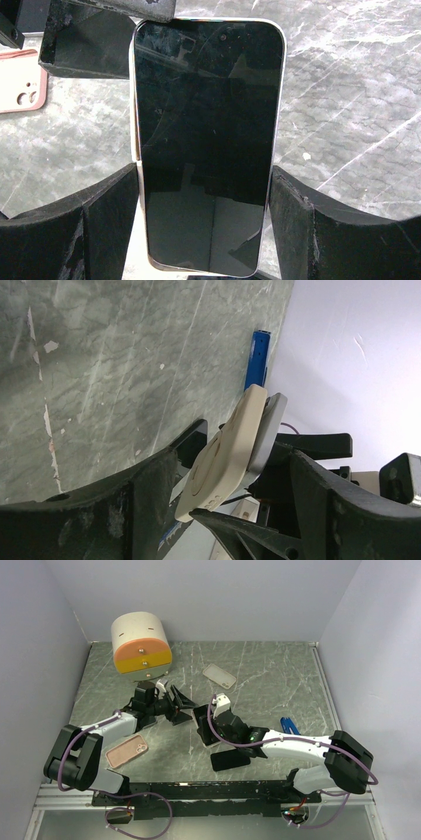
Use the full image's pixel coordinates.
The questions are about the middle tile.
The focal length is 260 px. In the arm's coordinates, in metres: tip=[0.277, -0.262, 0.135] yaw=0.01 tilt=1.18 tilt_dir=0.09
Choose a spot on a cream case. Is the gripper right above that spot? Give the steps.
Cream case: at (227, 451)
Where the gripper would land: (232, 452)
Error right in the image ≈ 0.000 m
Error up in the image ≈ -0.001 m
Image right, in the arm's axes = (cos(yaw), sin(yaw)) = (cos(0.01), sin(0.01)) = (1.000, 0.010)
Image up, in the arm's axes = (-sin(yaw), cos(yaw)) = (-0.010, 1.000)
Move = error right · image right + error up · image up = 0.000 · (1.000, 0.010) + (-0.001) · (-0.010, 1.000) = (0.000, -0.001) m
Target = tip + move = (0.277, -0.262) + (0.000, -0.001) = (0.277, -0.263) m
Distance to move = √(0.000² + (-0.001)²) = 0.001 m
Lined up (within 0.02 m)? 0.001 < 0.02, so yes
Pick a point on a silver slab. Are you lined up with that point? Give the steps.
Silver slab: at (271, 428)
Where the gripper would land: (232, 452)
Error right in the image ≈ 0.020 m
Error up in the image ≈ 0.008 m
Image right, in the arm's axes = (cos(yaw), sin(yaw)) = (cos(0.01), sin(0.01)) = (1.000, 0.010)
Image up, in the arm's axes = (-sin(yaw), cos(yaw)) = (-0.010, 1.000)
Move = error right · image right + error up · image up = 0.020 · (1.000, 0.010) + 0.008 · (-0.010, 1.000) = (0.020, 0.008) m
Target = tip + move = (0.277, -0.262) + (0.020, 0.008) = (0.297, -0.254) m
Distance to move = √(0.020² + 0.008²) = 0.022 m
Lined up (within 0.02 m)? 0.022 ≥ 0.02, so no
